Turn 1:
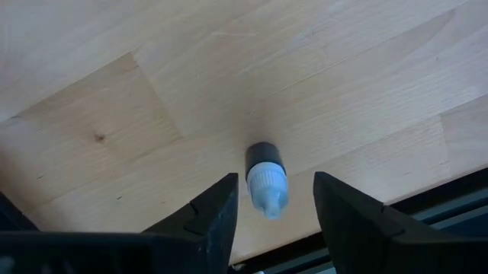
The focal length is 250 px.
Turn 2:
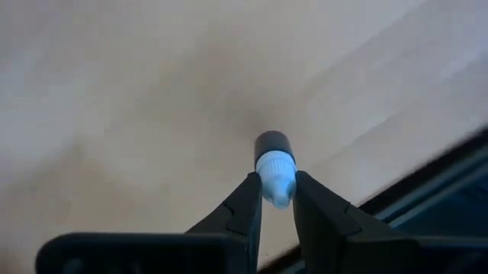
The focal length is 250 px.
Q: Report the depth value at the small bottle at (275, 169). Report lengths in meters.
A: 0.099
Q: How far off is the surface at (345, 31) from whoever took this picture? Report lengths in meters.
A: 0.147
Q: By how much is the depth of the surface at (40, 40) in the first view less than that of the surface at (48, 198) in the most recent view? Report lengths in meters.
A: 0.034
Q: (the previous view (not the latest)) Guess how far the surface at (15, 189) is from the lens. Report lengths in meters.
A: 0.142
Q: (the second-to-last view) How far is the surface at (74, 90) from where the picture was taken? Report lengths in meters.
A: 0.126
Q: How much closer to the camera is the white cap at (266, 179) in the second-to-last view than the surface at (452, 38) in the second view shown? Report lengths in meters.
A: 0.038
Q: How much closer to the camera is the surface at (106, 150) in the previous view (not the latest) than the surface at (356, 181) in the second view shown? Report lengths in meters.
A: 0.041
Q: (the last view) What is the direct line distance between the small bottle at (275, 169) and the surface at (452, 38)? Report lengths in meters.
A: 0.156
